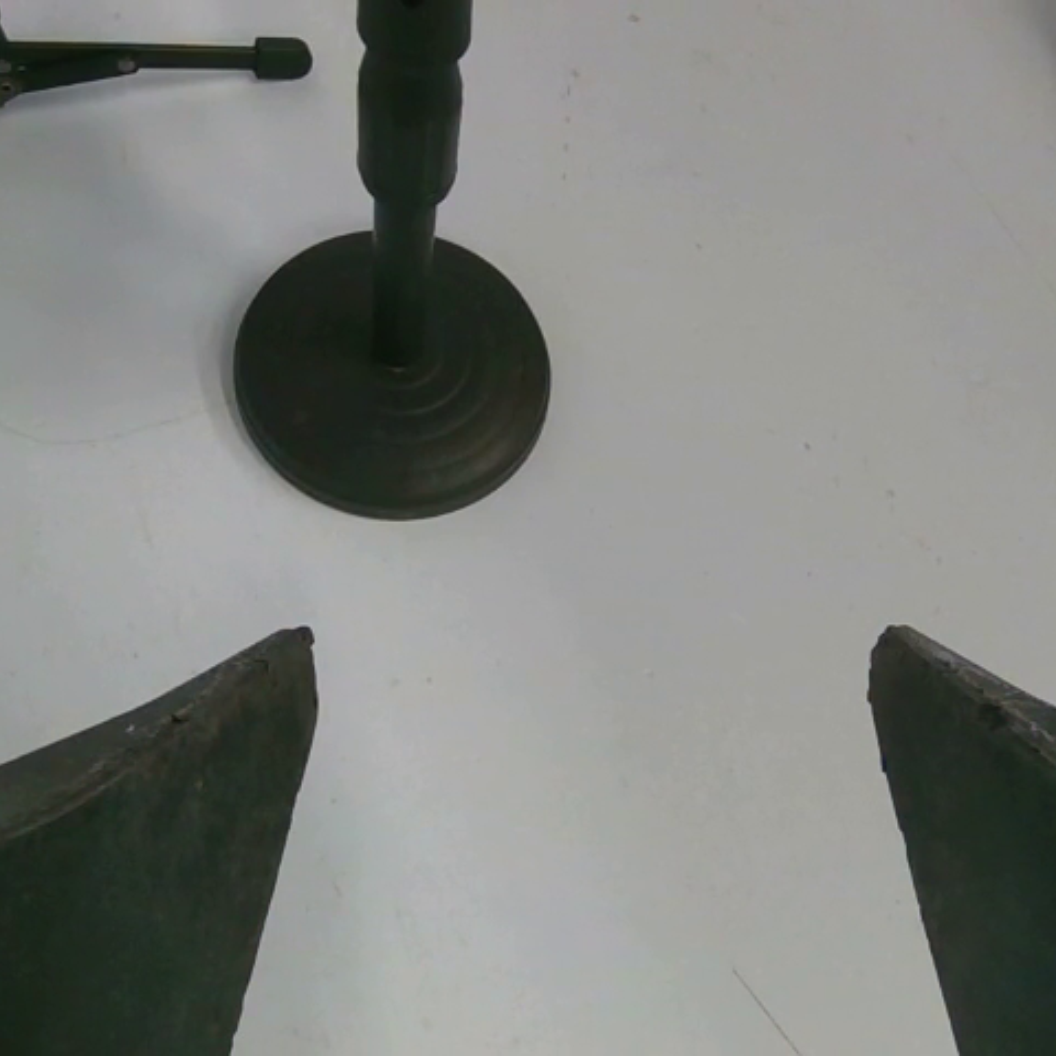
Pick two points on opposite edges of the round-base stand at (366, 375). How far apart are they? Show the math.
True size ≈ 10.7 cm
Edges: (236, 364), (547, 391)
Size in pixels = √((547 − 236)² + (391 − 364)²) = 312 px
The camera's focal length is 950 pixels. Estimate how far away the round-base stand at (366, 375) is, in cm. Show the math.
Depth = focal length × true size / size in pixels = 950 × 10.7 / 312 = 32.6 cm
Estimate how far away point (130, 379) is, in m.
0.322
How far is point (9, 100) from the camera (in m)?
0.337
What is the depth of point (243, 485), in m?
0.318
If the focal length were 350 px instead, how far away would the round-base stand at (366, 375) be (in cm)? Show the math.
Depth = focal length × true size / size in pixels = 350 × 10.7 / 312 = 12.0 cm
